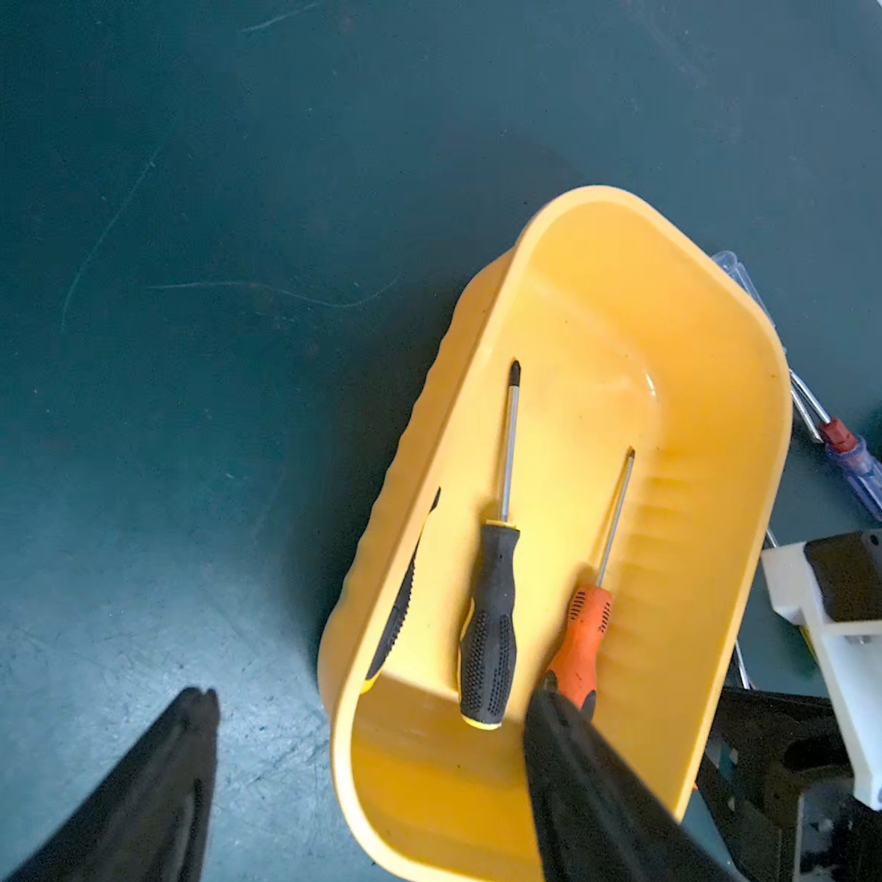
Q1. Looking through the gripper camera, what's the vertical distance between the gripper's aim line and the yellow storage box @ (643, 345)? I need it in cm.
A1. Up 1.0 centimeters.

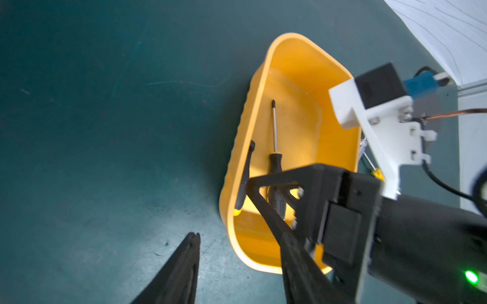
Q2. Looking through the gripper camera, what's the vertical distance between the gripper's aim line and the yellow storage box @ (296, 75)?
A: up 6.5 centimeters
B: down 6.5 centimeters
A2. A

